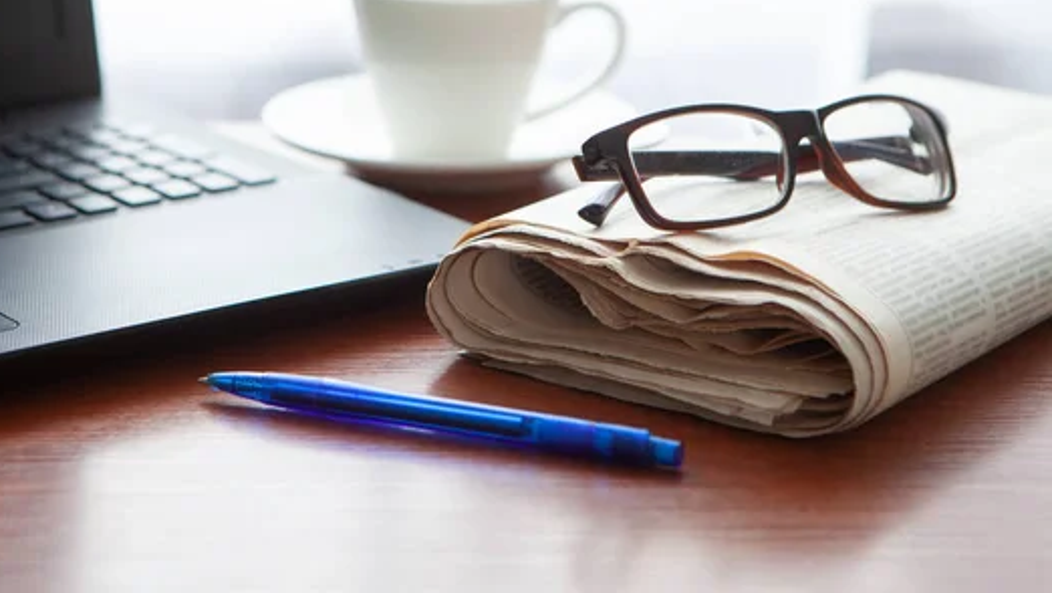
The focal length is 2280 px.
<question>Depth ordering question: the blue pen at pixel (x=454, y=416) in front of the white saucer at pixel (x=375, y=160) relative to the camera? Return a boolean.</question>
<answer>True</answer>
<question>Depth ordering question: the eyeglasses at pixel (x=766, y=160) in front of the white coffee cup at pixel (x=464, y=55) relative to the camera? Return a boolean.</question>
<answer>True</answer>
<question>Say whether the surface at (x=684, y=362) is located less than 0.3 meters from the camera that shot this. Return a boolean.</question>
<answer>False</answer>
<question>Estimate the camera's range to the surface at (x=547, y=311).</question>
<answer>70.6 centimeters</answer>
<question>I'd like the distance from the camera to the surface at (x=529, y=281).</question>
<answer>71.6 centimeters</answer>
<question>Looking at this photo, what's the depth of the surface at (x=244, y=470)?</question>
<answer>64.3 centimeters</answer>
